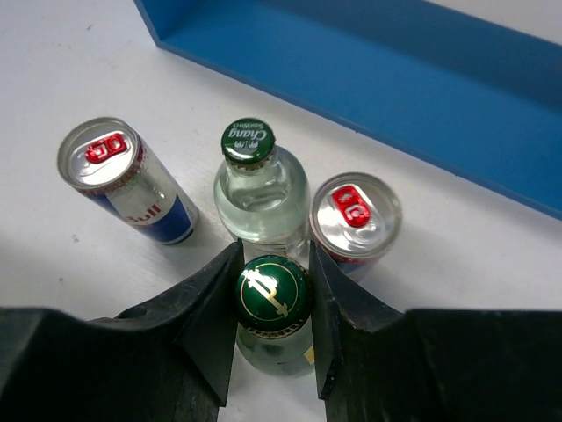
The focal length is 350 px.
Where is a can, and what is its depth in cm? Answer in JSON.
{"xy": [106, 162], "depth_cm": 21.1}
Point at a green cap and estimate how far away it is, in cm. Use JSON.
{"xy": [248, 138], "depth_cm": 17.1}
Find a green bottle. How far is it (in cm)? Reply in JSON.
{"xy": [274, 286], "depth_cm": 9.6}
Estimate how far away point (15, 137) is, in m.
0.38
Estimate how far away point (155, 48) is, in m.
0.42
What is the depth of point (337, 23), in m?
0.41
